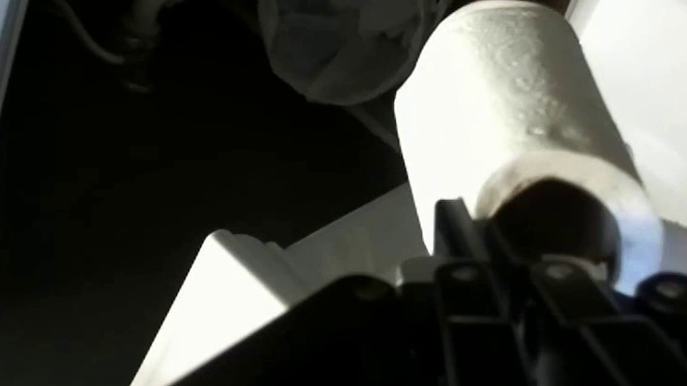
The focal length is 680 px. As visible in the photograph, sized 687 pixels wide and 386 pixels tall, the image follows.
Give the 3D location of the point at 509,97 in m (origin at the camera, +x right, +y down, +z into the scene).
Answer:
(0.045, -0.026, 0.183)

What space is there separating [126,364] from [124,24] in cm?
54.0

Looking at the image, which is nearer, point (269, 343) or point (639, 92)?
point (269, 343)

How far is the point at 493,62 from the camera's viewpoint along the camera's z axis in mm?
197

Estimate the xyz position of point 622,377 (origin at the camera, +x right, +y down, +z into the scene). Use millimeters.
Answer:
(38, 25, 94)

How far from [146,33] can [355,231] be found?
557 mm

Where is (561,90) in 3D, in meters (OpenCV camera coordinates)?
(0.060, -0.029, 0.186)

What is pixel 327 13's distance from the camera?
1.10 m

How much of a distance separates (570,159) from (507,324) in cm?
7.2

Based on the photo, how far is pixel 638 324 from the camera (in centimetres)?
10.5

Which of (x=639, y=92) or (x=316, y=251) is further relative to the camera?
(x=639, y=92)

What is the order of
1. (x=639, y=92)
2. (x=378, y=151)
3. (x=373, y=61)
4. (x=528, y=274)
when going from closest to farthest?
(x=528, y=274) → (x=639, y=92) → (x=373, y=61) → (x=378, y=151)

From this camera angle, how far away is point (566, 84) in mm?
188

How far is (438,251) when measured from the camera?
5.92 inches

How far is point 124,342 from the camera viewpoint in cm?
66.3

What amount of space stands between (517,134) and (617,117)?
581 millimetres

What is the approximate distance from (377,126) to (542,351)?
3.663 ft

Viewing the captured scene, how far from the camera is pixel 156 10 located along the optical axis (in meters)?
1.00

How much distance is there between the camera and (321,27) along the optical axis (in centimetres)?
108.4

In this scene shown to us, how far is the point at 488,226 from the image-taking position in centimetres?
15.8

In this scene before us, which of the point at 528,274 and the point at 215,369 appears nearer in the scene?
the point at 215,369

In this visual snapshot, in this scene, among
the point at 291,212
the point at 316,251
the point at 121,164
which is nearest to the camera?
the point at 316,251
